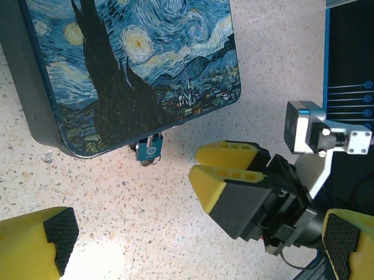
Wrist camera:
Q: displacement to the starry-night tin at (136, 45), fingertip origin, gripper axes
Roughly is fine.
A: 2 in left, 2 in up, 4 in forward
